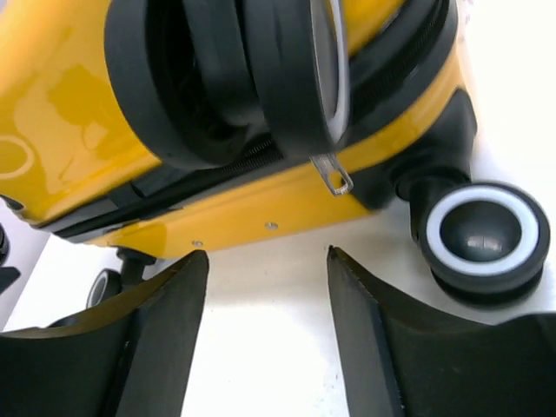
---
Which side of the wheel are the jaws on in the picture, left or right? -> left
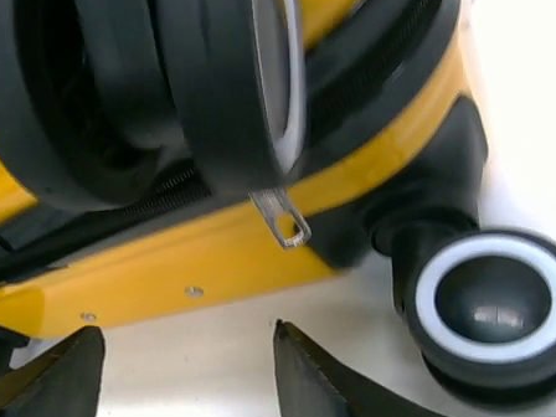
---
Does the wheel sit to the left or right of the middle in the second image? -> right
